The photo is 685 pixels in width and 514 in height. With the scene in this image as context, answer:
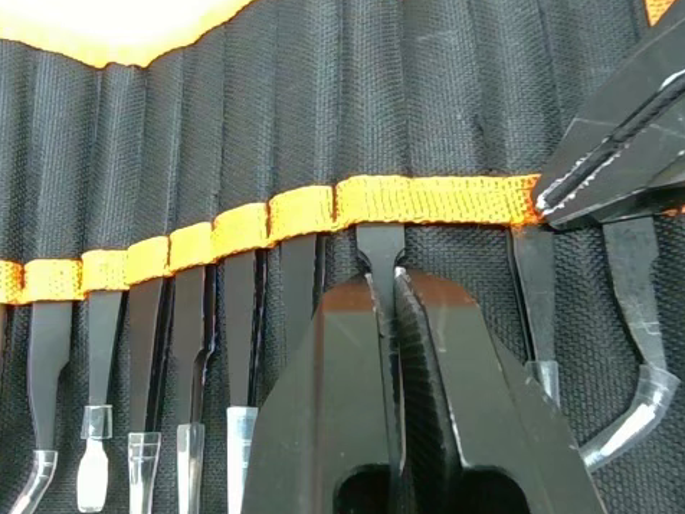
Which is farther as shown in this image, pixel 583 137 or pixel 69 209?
pixel 69 209

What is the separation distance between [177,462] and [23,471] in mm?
39

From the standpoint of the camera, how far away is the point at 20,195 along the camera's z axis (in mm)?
137

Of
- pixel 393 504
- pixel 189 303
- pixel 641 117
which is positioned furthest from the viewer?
pixel 189 303

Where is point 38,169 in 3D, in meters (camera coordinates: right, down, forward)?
(-0.076, -0.022, 0.140)

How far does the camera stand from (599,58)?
0.113 meters

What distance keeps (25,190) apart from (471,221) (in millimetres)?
108

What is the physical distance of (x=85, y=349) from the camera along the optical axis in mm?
131

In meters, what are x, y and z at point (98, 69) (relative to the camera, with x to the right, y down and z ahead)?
(-0.067, -0.051, 0.153)

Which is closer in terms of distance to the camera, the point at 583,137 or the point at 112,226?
the point at 583,137

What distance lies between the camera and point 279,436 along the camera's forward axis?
0.063 meters

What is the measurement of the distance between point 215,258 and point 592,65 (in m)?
0.088

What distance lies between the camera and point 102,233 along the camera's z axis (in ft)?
0.442

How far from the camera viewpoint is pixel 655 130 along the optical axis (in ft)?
0.296

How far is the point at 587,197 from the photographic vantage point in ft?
0.319

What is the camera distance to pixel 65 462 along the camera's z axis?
12.6cm

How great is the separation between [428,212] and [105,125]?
0.299 feet

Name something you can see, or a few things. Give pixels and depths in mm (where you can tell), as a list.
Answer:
- orange slot band [235, 228]
- tweezers [379, 249]: 104 mm
